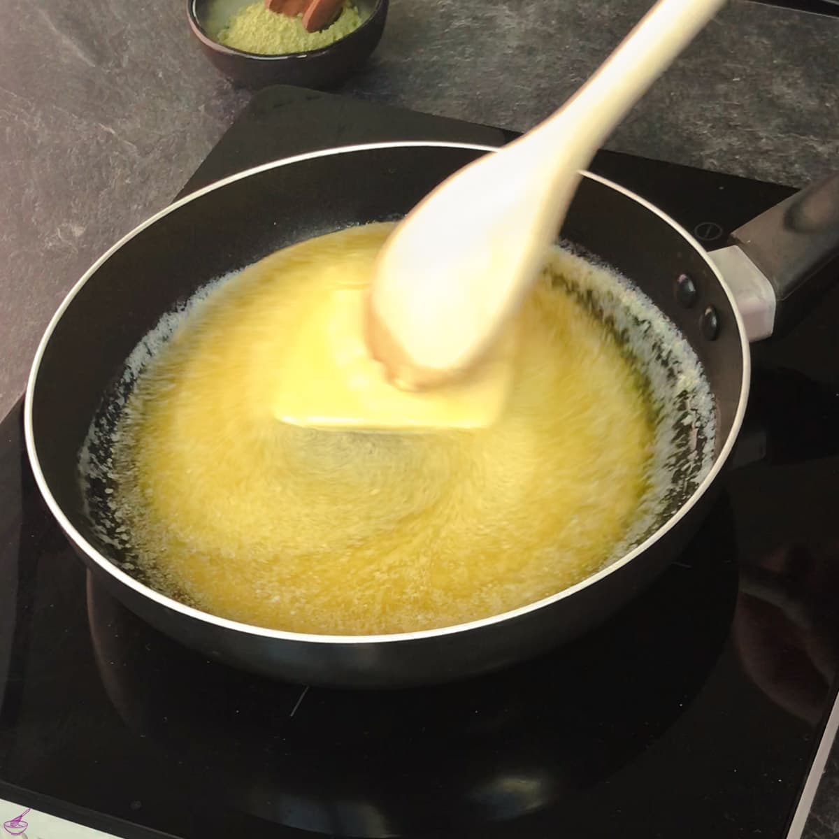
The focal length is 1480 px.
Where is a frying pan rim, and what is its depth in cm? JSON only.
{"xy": [370, 638], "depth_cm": 46.8}
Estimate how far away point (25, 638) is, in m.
0.556
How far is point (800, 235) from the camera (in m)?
0.581
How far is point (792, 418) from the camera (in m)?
0.610
